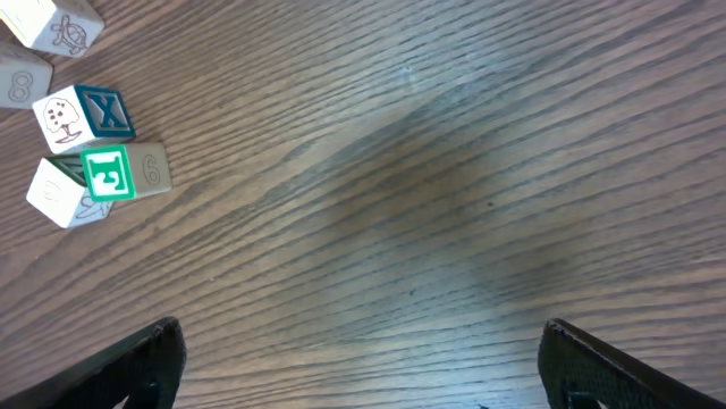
Would cropping away the left half of the photo leave the blue-L block at pixel (102, 101) in it? no
To centre the wooden block at pixel (125, 168) in the shot, which way should the camera pan, left or right? left
